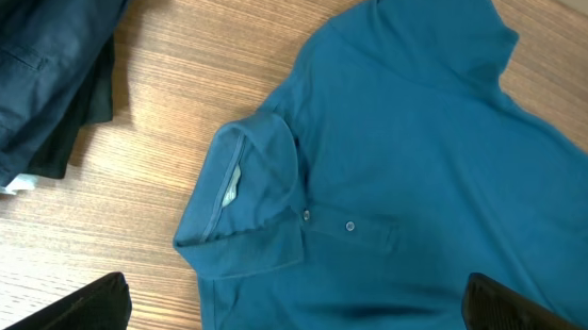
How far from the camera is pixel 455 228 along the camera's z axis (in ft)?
1.520

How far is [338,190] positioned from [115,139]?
25.5 cm

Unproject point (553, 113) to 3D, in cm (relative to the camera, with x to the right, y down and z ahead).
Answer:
(37.1, -7.4, 48.5)

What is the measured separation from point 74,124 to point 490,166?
498mm

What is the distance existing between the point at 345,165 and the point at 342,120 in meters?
0.054

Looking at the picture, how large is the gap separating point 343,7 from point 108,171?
1.055 feet

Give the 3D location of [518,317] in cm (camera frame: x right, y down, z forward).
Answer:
(4.7, 3.2, 7.1)

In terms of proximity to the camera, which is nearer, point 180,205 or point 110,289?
point 110,289

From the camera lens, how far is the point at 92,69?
1.057ft

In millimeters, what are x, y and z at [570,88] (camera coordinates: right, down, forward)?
(399, -110, 488)

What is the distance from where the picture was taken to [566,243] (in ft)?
1.658

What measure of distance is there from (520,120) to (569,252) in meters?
0.223

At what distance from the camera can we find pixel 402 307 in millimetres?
450

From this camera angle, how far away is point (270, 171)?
15.54 inches

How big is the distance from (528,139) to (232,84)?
1.348ft

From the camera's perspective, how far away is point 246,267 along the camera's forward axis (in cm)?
39.9

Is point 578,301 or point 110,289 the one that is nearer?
point 110,289

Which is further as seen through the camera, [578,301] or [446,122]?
[578,301]

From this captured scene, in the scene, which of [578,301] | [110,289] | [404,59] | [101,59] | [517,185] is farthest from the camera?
[578,301]

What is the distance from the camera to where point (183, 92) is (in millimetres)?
375

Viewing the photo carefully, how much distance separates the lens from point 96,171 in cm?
36.3

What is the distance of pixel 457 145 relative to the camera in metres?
0.453

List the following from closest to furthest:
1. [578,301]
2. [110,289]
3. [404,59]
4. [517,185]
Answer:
[110,289] < [404,59] < [517,185] < [578,301]
